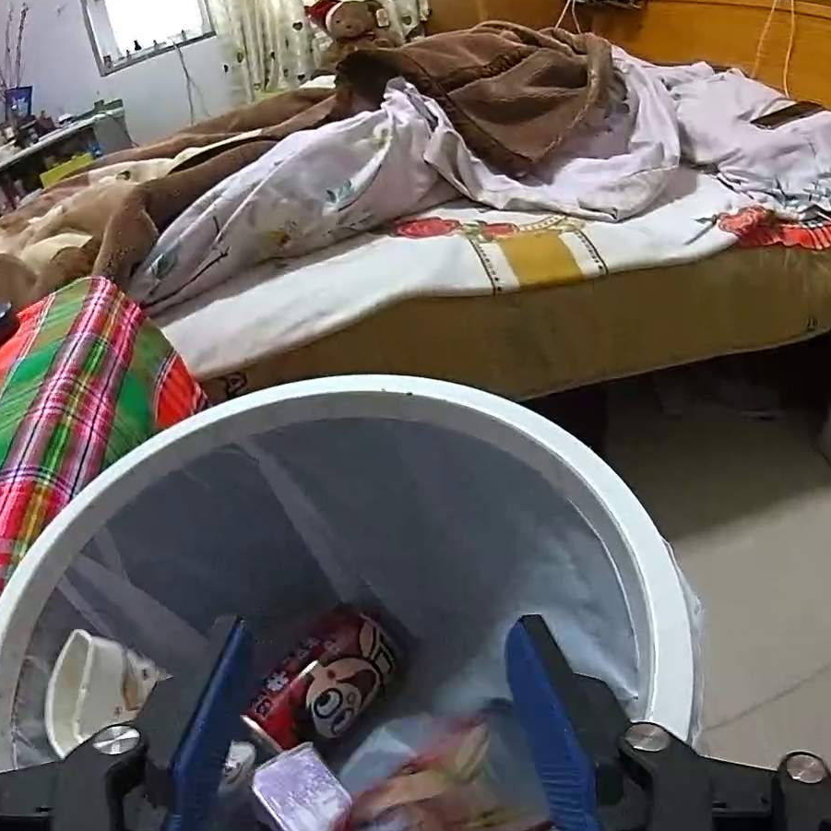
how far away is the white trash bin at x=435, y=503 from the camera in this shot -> It's about 242 mm away.
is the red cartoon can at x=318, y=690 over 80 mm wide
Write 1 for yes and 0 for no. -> 0
